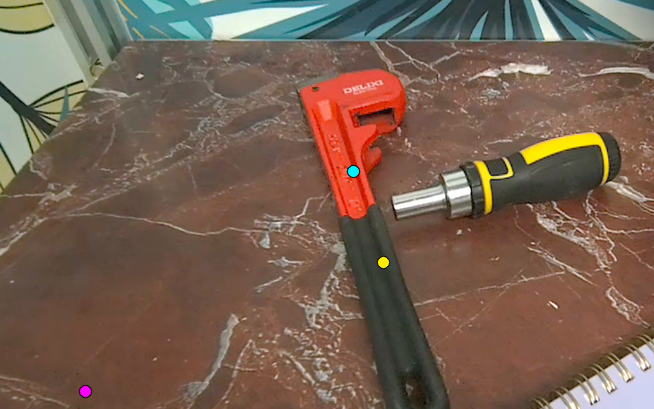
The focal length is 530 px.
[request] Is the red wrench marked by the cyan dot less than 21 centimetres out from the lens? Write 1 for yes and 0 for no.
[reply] 0
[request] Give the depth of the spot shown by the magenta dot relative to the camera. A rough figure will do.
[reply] 24 centimetres.
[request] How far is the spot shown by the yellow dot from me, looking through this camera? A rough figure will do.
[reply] 23 centimetres.
